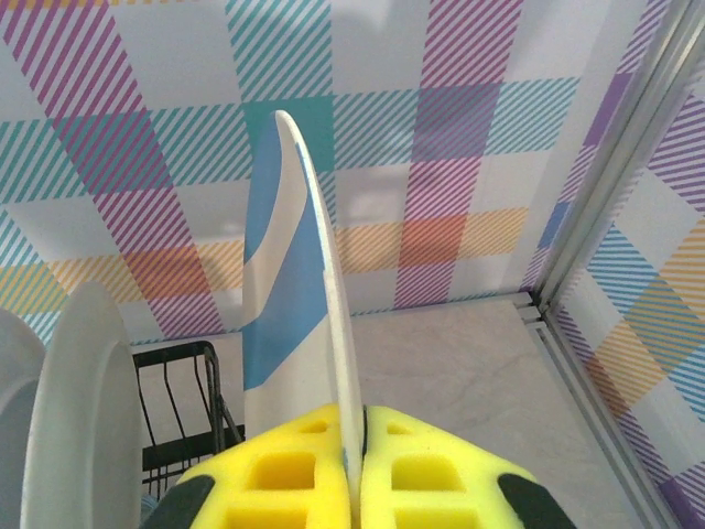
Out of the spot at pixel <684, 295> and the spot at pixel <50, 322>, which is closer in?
The spot at pixel <684, 295>.

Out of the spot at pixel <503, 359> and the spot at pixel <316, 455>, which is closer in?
The spot at pixel <316, 455>.

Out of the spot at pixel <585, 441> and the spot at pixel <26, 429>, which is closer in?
The spot at pixel <26, 429>.

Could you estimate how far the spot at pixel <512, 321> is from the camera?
About 65.7cm.

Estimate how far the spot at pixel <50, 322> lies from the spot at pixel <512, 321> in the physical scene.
About 65.9cm.

